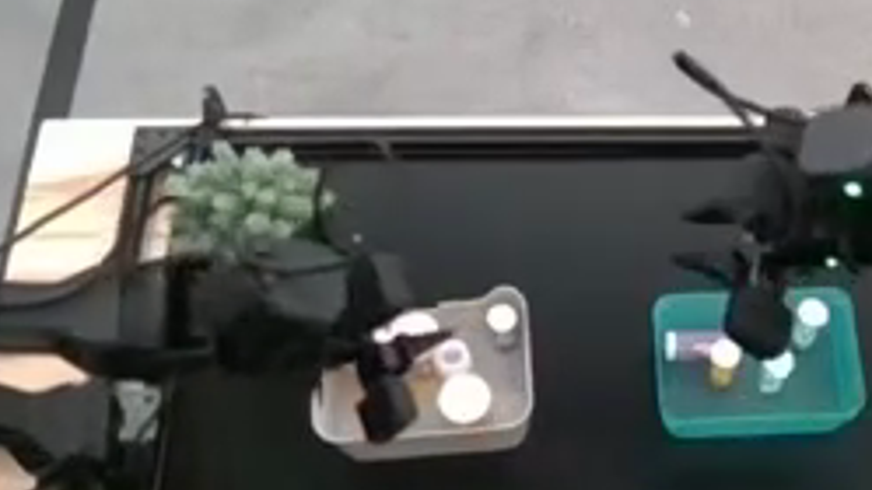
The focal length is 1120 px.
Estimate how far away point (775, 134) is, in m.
0.84
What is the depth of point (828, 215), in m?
0.79
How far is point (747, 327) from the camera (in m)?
0.78
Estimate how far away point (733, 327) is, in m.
0.79
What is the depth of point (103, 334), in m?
0.73
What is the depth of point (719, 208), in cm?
86.6
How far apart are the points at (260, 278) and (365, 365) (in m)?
0.15
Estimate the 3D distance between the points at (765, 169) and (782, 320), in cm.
11.4
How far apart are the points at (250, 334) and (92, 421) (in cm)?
25.9
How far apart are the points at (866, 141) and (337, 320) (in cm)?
39.0
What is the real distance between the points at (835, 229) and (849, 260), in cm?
2.7
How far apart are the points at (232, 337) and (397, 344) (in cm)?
14.2
